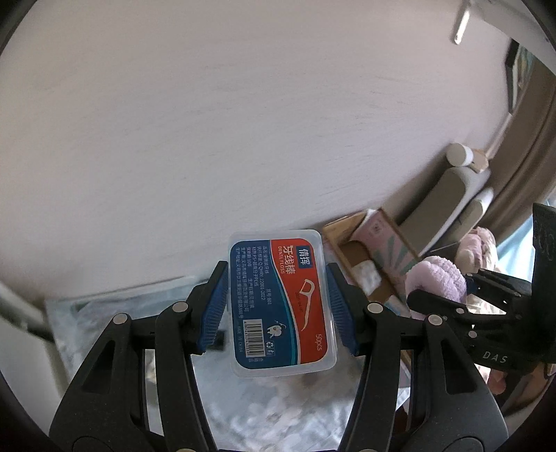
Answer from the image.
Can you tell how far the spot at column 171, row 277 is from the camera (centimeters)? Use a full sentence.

The camera sees the spot at column 171, row 277 at a depth of 28 cm.

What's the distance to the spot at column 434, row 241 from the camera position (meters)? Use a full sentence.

Measured from the camera, the spot at column 434, row 241 is 0.52 m away.

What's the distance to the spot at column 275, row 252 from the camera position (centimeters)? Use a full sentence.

The spot at column 275, row 252 appears at a camera distance of 12 cm.

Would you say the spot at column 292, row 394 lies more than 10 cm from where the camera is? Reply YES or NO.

YES

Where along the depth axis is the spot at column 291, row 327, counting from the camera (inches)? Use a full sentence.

The camera sees the spot at column 291, row 327 at a depth of 4 in.

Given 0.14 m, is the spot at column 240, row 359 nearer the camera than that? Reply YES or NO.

YES

